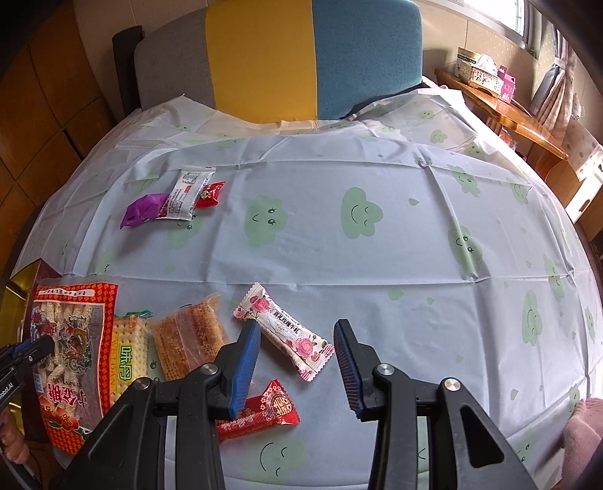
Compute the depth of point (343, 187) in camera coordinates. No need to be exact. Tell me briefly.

The z-distance from the camera to point (343, 187) is 25 centimetres.

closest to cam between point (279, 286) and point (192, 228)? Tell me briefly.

Checking point (279, 286) against point (192, 228), the one with less depth is point (279, 286).

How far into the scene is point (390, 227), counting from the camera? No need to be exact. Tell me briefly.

Measured from the camera, point (390, 227) is 22 centimetres away.

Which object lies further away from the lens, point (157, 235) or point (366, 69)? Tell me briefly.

Comparing point (366, 69) and point (157, 235), the more distant object is point (366, 69).

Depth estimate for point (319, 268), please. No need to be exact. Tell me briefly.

The depth of point (319, 268) is 20 centimetres.

